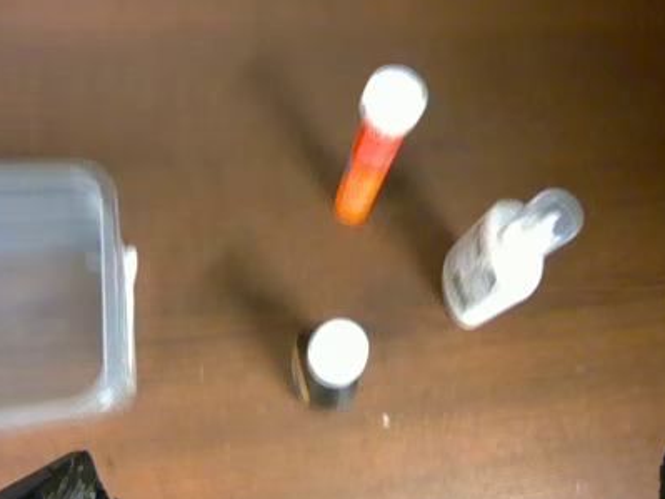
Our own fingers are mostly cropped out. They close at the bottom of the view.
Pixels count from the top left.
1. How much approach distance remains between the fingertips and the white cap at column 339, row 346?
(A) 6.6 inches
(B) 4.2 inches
(A) 6.6 inches
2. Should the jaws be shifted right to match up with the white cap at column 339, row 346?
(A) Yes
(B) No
(B) No
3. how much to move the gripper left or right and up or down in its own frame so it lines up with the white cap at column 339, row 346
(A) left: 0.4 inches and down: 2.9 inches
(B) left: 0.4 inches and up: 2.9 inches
(A) left: 0.4 inches and down: 2.9 inches
